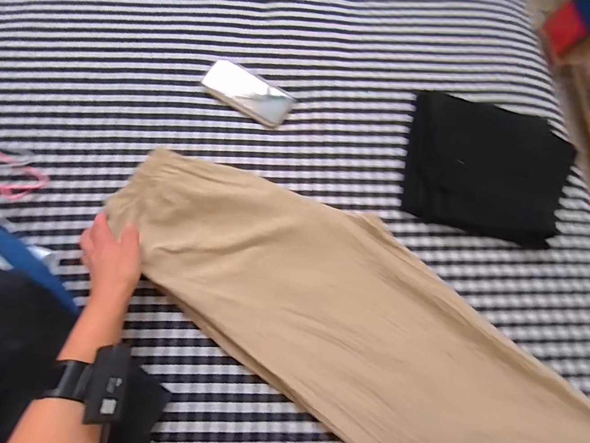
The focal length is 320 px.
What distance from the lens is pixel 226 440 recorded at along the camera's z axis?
17.49 inches

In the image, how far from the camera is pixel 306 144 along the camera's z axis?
1.901ft

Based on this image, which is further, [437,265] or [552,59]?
[552,59]

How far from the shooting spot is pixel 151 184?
517 mm

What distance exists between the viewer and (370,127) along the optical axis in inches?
23.19

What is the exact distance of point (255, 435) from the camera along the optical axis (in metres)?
0.450

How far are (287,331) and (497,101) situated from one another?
57.7cm

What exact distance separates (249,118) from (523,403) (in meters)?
0.641

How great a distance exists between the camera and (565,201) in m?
0.561

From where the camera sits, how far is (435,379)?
1.565 ft

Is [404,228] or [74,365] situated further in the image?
[404,228]

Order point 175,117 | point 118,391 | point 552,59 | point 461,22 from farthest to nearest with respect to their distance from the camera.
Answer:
point 552,59
point 461,22
point 175,117
point 118,391

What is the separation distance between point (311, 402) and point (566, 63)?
1.876 meters

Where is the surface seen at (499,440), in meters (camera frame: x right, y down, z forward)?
(0.307, 0.329, 0.477)

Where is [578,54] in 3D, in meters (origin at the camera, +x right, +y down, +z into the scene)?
(1.262, -0.744, 1.415)

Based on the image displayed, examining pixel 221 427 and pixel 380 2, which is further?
pixel 380 2

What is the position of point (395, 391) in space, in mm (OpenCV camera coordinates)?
(149, 252, 473)

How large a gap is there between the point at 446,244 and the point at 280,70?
0.447 m

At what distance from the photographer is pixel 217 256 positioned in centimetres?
50.5

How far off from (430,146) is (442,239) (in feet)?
0.537

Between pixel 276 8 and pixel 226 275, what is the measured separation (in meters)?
0.568

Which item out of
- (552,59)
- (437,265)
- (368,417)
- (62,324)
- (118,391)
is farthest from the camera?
(552,59)

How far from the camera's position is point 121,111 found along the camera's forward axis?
59.0cm
